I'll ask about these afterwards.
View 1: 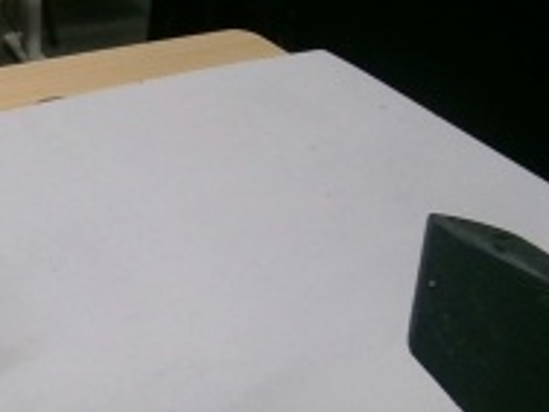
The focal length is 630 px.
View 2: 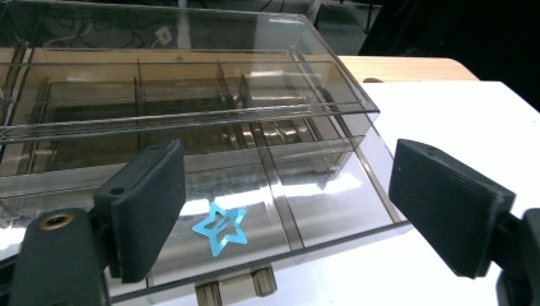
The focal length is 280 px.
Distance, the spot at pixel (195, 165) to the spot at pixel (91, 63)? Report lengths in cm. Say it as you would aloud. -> fourteen centimetres
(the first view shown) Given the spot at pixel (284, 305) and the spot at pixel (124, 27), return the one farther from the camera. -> the spot at pixel (124, 27)
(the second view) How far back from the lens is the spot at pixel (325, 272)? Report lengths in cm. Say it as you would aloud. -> twenty-one centimetres
